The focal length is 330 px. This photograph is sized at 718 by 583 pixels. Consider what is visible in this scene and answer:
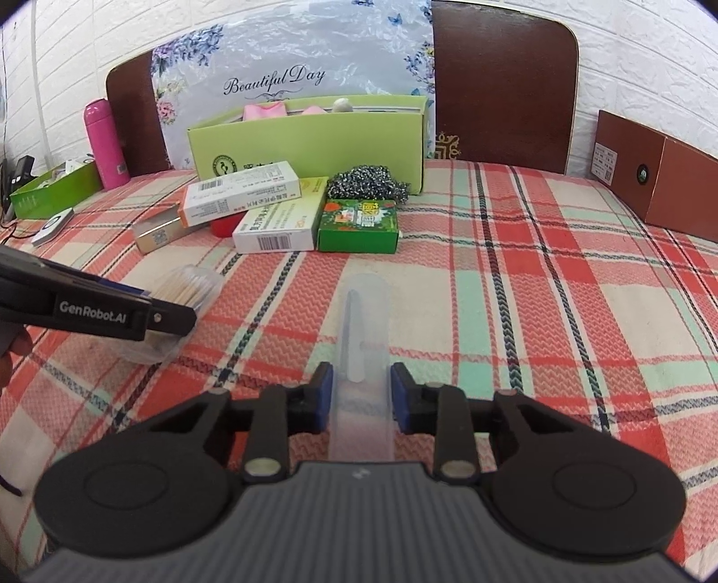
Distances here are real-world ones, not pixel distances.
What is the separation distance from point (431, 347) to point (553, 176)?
0.356 m

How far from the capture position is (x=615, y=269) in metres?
0.231

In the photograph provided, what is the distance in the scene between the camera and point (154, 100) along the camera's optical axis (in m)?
0.463

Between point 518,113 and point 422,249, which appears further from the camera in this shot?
point 518,113

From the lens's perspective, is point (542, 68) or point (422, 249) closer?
point (422, 249)

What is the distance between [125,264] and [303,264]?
0.192 m

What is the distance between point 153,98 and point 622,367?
74.9 cm

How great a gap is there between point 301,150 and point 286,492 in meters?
0.340

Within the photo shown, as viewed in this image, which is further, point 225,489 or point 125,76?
point 125,76

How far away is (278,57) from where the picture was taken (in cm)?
40.1

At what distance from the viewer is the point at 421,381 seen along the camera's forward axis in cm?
16.6

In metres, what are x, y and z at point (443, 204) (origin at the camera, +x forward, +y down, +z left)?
(0.325, -0.087, -0.085)

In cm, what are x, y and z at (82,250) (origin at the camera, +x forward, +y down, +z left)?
(31.2, -5.1, 35.0)

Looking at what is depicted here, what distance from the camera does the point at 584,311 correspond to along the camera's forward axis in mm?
198

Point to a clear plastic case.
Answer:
[365, 340]

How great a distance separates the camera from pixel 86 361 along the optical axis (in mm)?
173

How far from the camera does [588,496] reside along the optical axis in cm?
4.0

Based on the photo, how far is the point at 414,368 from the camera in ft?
0.566
